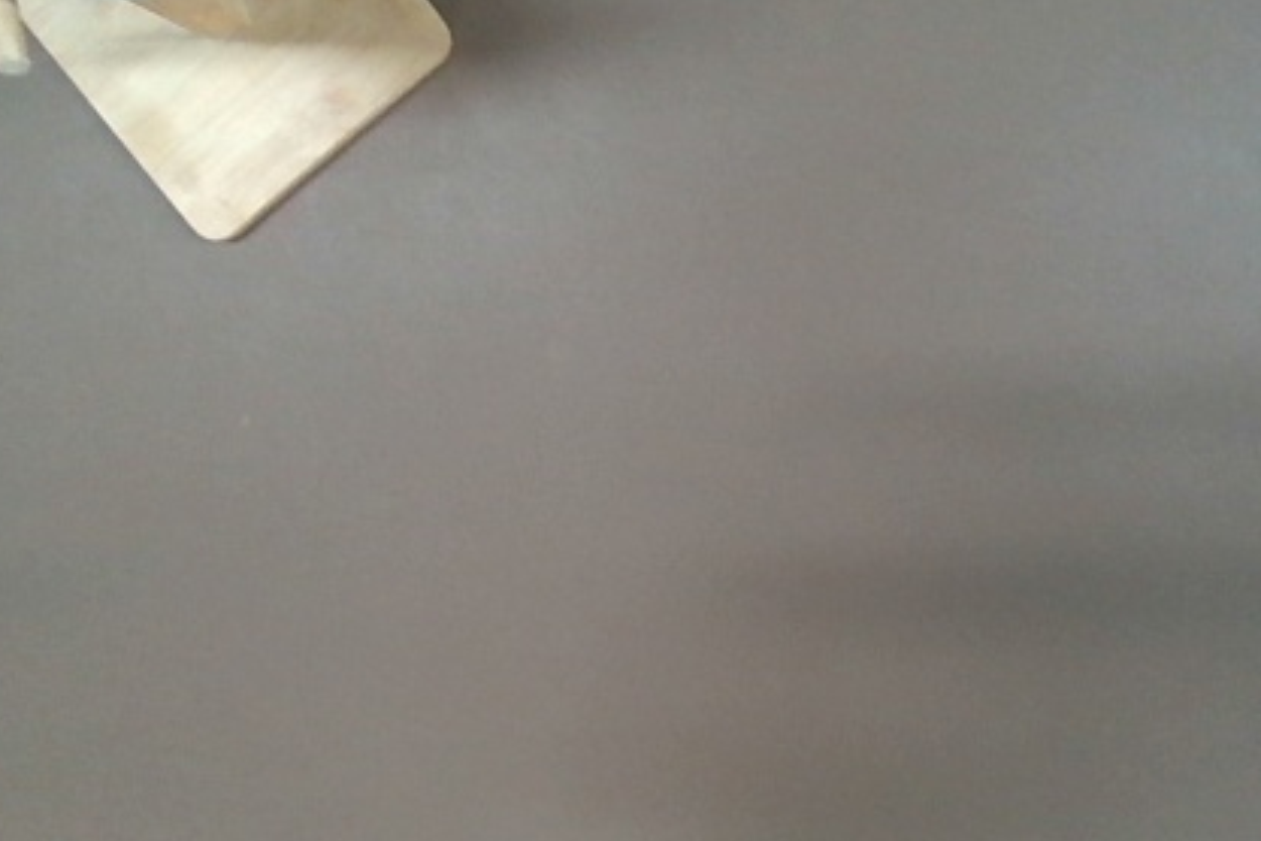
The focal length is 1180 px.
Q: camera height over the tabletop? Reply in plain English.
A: The camera is 595 millimeters above the tabletop.
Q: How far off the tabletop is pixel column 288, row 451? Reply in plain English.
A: Pixel column 288, row 451 is 0 millimeters above the tabletop.
